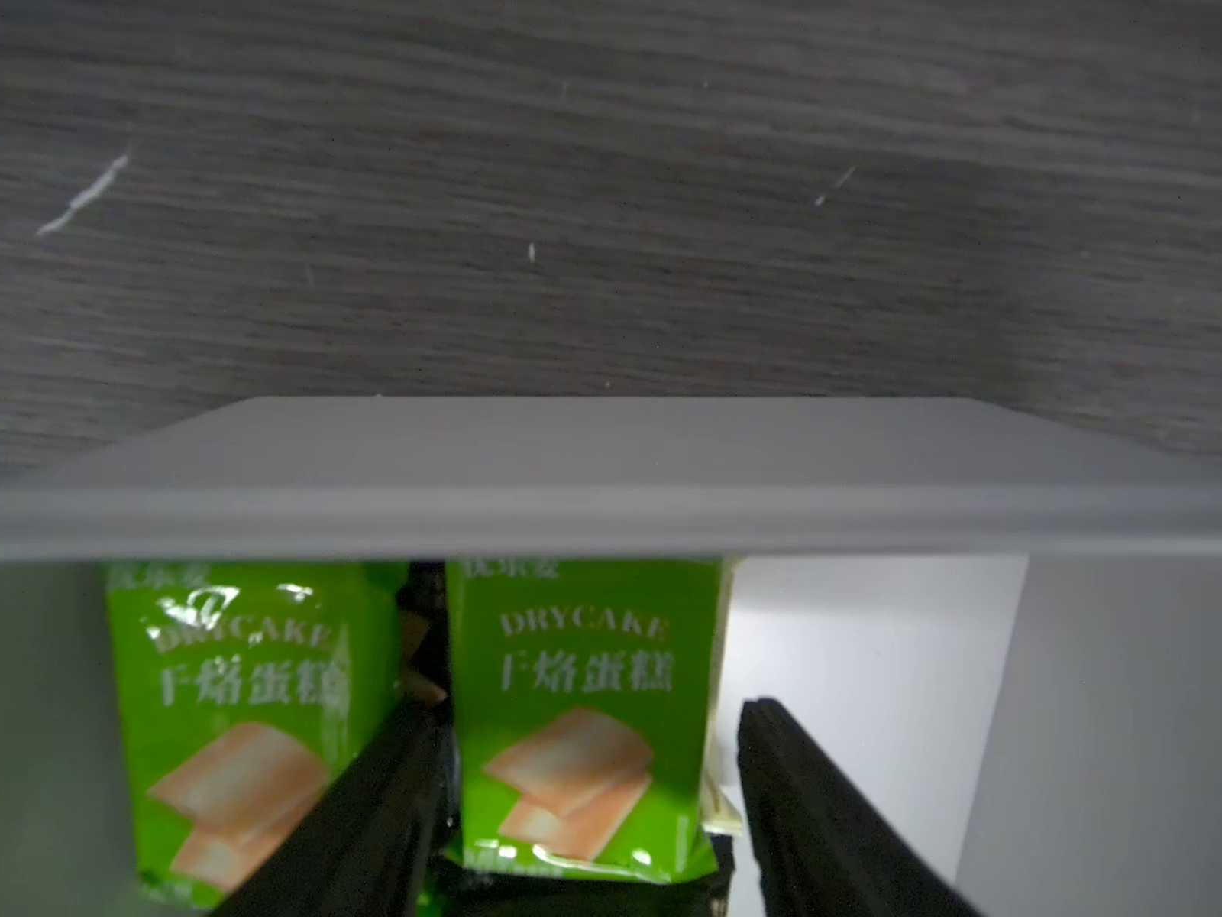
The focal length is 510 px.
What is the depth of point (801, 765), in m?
0.077
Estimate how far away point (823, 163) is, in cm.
9.4
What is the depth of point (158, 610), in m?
0.076
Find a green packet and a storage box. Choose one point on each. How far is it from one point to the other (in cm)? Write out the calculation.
Green packet: pixel (253, 651), depth: about 7.7 cm
Storage box: pixel (1011, 616), depth: about 11.6 cm
Offset in the image plane: about 14.8 cm
Depth offset = 11.6 - 7.7 = 3.9 cm
Distance = sqrt(offset in the image plane^2 + depth offset^2) = sqrt(14.8^2 + 3.9^2) = 15.3 cm
